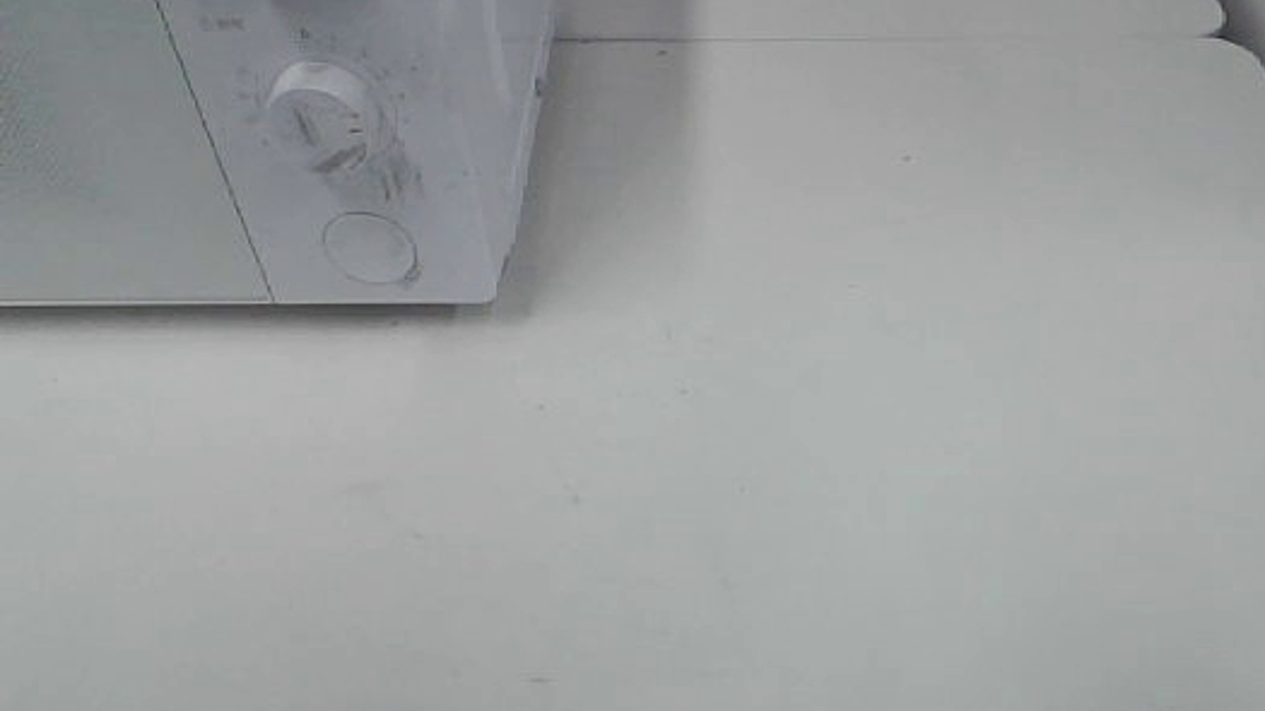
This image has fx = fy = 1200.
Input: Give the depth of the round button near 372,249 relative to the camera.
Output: Approx. 487 mm
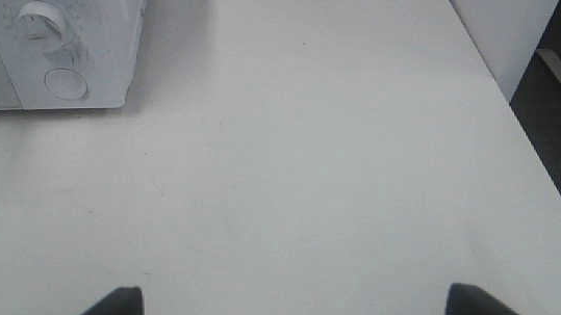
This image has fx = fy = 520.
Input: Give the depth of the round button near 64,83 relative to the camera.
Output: Approx. 473 mm
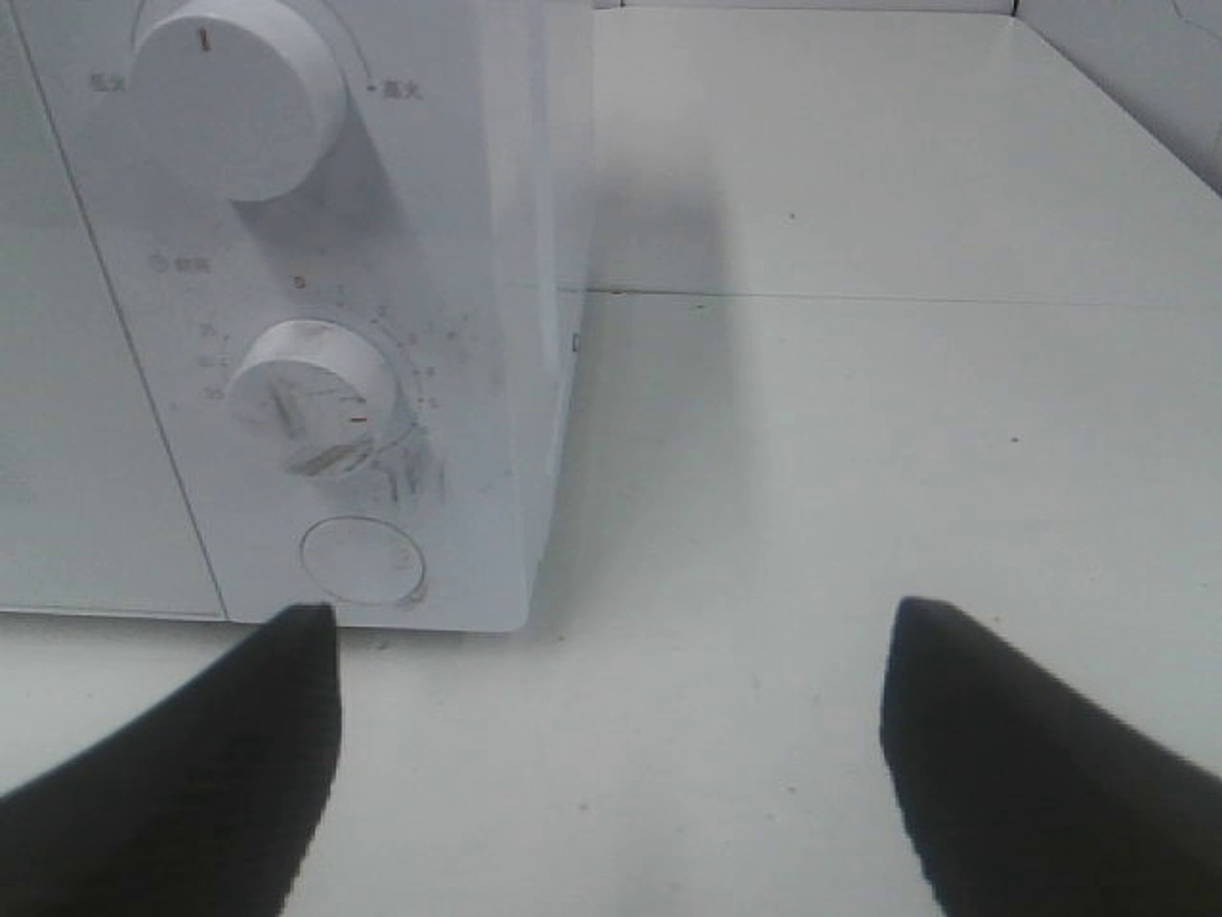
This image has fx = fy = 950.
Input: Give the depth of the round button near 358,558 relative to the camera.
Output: Approx. 276 mm
